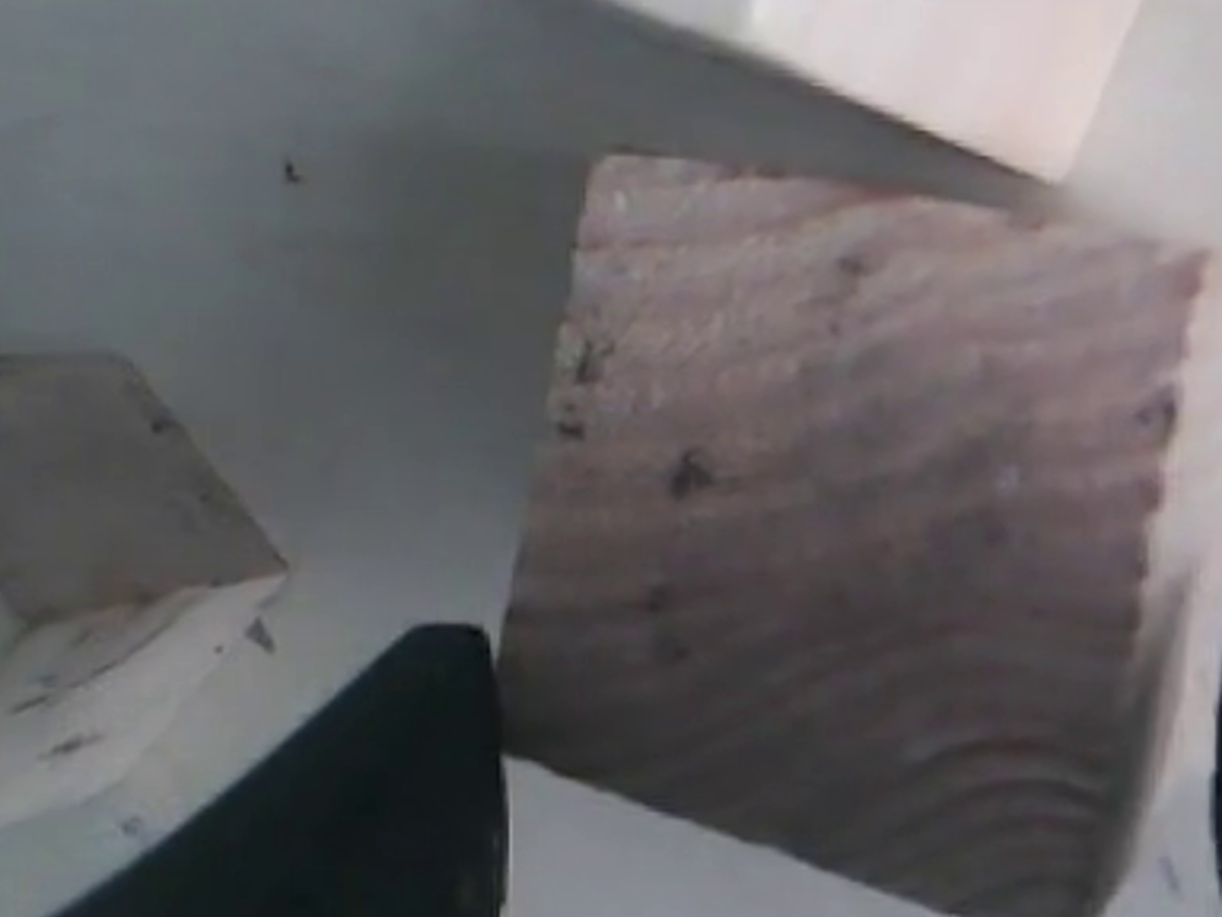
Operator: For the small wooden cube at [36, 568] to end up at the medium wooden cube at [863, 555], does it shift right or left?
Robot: right
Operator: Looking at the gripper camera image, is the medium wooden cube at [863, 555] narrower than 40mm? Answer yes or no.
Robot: no
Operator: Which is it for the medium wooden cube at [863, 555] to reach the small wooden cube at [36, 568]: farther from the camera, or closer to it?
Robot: farther
